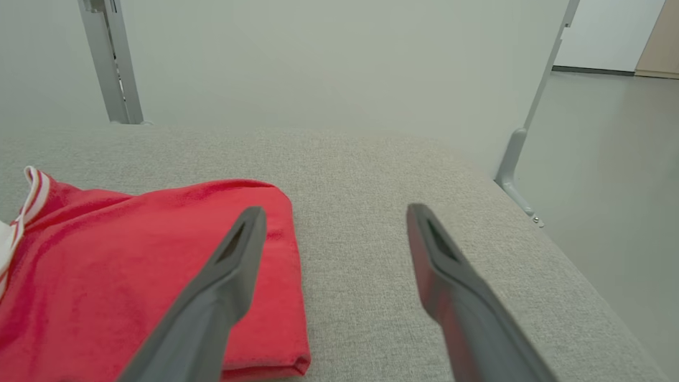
### For this image, determine the depth of point [247, 128].
1) 48.8 centimeters 2) 76.6 centimeters
1

### Estimate the distance between the camera and point [142, 258].
1) 101.4 centimeters 2) 46.9 centimeters 3) 219.3 centimeters 4) 21.7 centimeters
4

### What is the distance between the camera and point [621, 141]?
1) 67.5 centimeters 2) 99.2 centimeters 3) 214.8 centimeters 4) 146.0 centimeters
3

### From the camera's viewpoint, is point [367, 162] closer in than point [524, 314]?
1) No 2) Yes
1

### Tell me whether point [493, 62] is closer to the camera than point [494, 362].
1) Yes 2) No
2

